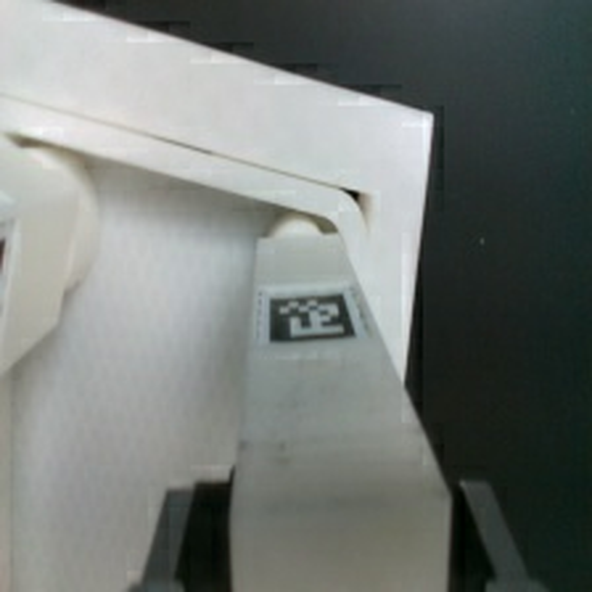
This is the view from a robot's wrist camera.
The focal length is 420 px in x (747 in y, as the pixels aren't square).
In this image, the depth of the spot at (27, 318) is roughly 13.6 centimeters.
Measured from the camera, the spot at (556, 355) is 20.0 centimeters away.
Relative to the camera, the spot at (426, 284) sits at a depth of 19.3 centimeters.
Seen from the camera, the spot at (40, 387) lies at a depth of 18.9 centimeters.
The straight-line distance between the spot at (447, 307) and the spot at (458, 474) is 4.7 centimeters.
